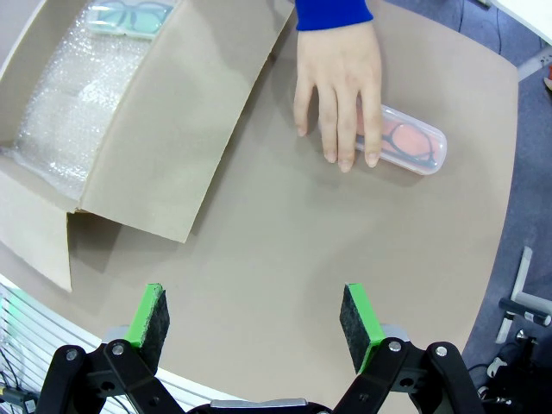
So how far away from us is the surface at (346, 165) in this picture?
33.9 centimetres
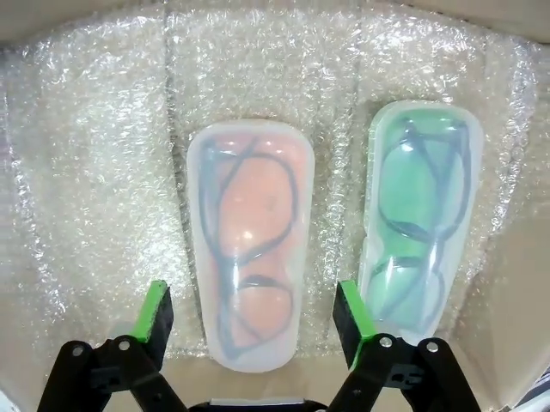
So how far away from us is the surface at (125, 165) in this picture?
16.4 centimetres
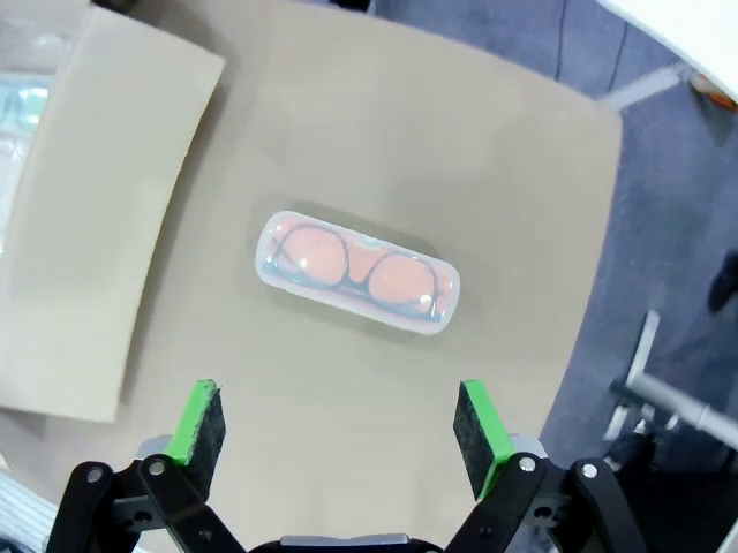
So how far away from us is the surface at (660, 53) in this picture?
117.8 centimetres
